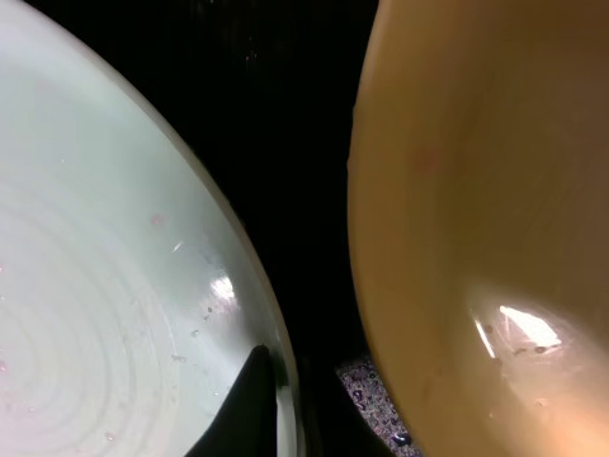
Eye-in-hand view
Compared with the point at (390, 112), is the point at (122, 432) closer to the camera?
No
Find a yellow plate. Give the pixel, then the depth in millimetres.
(533, 191), 81 millimetres
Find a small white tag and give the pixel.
I can't find the small white tag in this picture.
